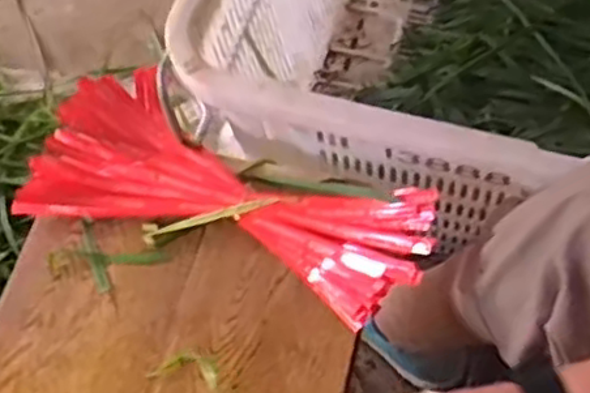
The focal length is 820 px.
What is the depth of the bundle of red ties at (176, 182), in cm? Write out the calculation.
Opposite edges: (55, 128), (428, 257)
Physical size ≈ 34.3 cm
Size in the image = √((428 − 55)² + (257 − 128)²) = 395 px
Depth = focal length × physical size ÷ size in the image = 820 × 34.3 ÷ 395 = 71.2 cm
